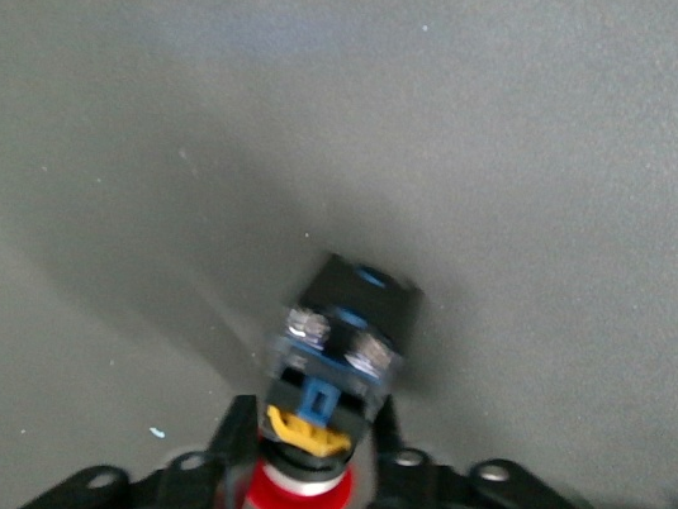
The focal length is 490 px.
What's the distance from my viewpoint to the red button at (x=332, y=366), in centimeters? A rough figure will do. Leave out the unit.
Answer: 12
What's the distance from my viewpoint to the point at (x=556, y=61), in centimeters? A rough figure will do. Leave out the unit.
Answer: 11
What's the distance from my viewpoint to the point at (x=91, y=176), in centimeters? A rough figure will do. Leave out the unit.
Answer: 16
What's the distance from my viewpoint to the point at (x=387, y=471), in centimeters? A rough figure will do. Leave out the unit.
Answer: 11
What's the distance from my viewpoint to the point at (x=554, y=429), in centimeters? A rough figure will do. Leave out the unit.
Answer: 15
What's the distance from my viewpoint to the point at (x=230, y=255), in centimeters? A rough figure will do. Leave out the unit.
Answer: 16
